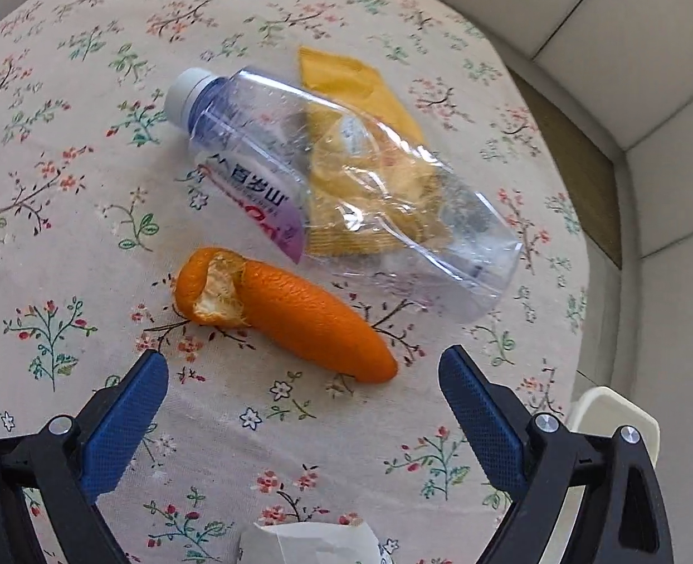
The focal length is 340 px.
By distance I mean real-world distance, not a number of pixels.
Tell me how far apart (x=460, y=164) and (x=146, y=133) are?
195 millimetres

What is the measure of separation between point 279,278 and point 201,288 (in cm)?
3.1

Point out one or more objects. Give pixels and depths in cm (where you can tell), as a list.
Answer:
- table [32, 124]: 12.9 cm
- yellow wrapper [361, 90]: 18.8 cm
- crushed plastic bottle [338, 202]: 14.9 cm
- white bin [611, 419]
- orange peel [288, 311]: 13.1 cm

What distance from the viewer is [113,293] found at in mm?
131

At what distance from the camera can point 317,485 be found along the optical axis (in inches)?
5.44

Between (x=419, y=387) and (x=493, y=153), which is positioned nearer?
(x=419, y=387)

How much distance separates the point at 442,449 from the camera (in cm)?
15.9

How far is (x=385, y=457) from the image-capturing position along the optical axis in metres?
0.15

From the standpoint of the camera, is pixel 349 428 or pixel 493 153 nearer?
pixel 349 428

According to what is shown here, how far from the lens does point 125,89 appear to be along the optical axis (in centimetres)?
15.4

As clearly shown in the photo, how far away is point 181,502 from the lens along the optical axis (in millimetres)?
117

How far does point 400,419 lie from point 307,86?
18.4cm

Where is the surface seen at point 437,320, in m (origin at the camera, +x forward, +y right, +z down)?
(0.176, 0.048, 0.020)

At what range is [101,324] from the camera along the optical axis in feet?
0.41

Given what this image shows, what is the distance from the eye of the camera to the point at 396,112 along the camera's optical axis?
194 mm

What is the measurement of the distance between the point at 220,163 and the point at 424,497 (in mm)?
186

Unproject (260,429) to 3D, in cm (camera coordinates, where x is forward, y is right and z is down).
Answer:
(13.7, -3.6, 6.5)

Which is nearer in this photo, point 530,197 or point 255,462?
point 255,462
